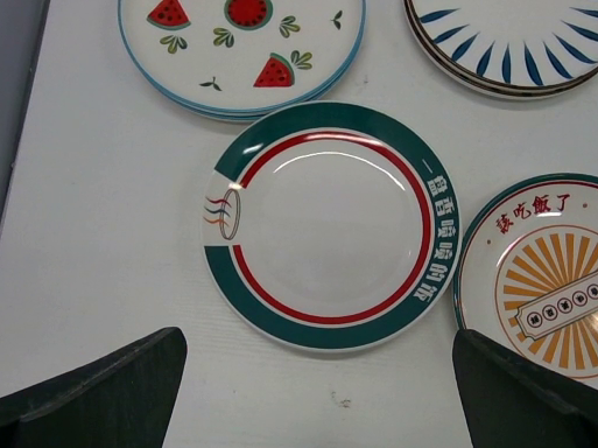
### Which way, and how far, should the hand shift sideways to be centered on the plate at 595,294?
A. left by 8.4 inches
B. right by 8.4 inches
B

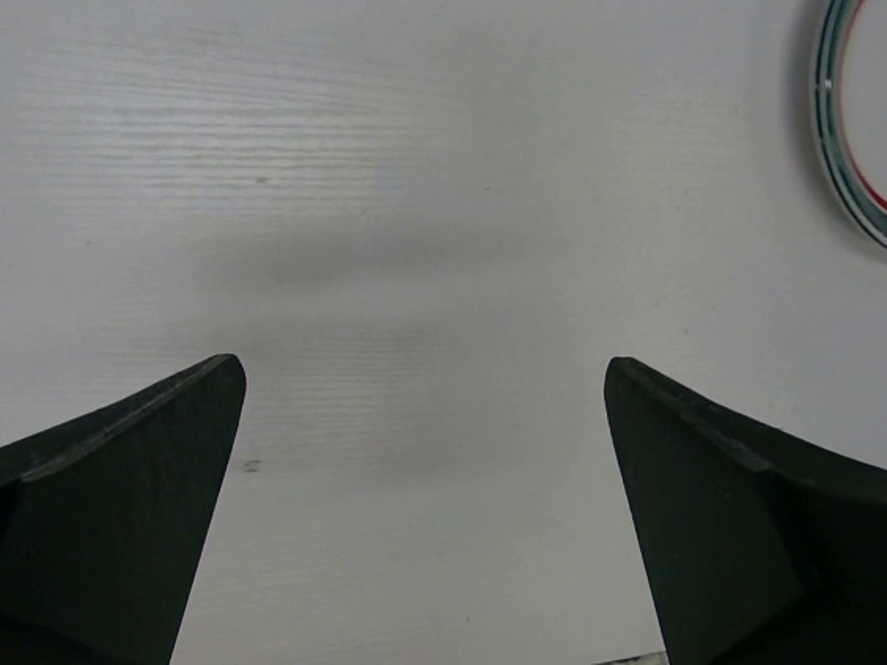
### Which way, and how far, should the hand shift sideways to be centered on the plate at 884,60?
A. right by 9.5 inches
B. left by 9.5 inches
A

